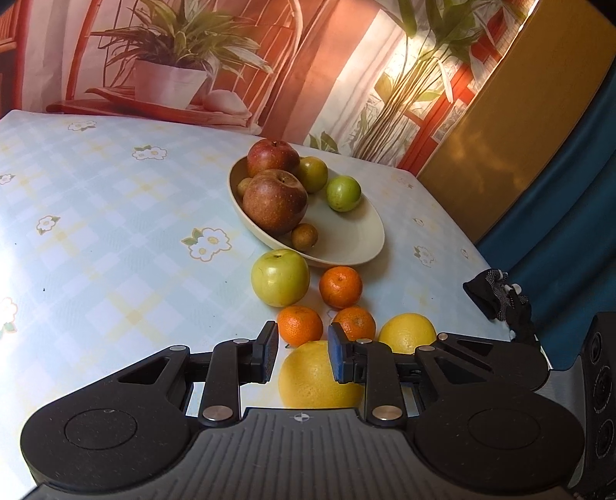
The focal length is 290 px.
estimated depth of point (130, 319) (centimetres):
17.8
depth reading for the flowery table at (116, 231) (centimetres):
21.7
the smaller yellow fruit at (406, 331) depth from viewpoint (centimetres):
22.2
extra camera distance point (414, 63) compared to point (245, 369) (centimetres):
41.8
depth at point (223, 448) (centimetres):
4.7
